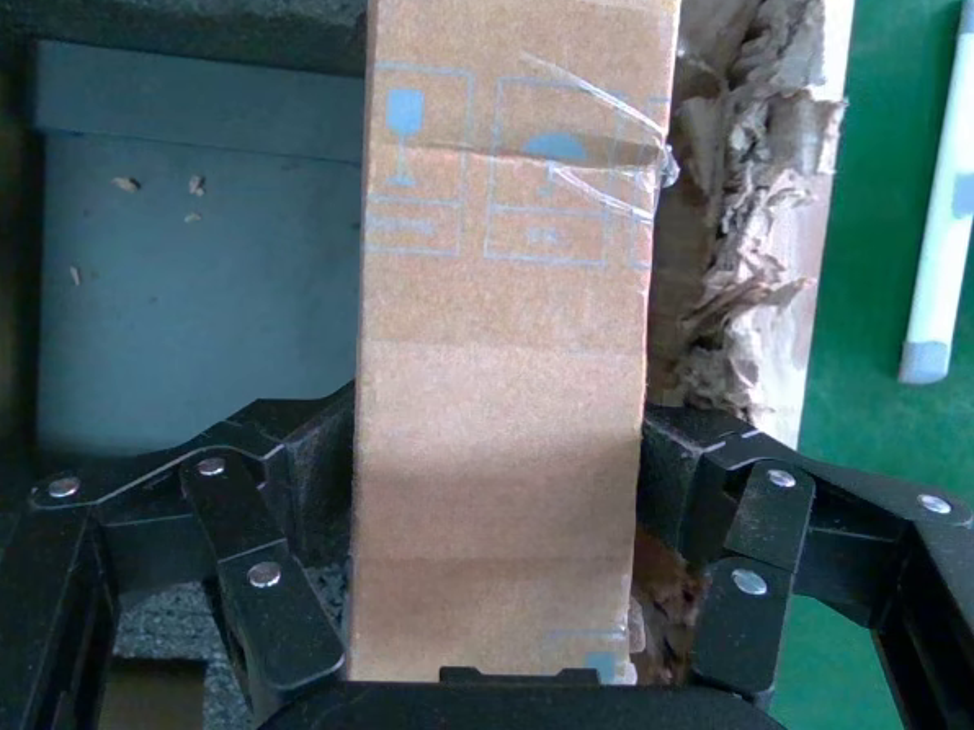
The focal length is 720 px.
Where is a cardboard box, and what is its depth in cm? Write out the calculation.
Pixel: (522, 35)
Edge pixels: (363, 310), (644, 318)
Size in pixels = √((644 - 363)² + (318 - 310)²) = 281 px
True size ≈ 4.9 cm
Depth = focal length · true size / size in pixels = 720 · 4.9 / 281 = 12.6 cm
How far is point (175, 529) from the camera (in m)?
0.103
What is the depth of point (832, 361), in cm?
107.1
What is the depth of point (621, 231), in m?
0.124
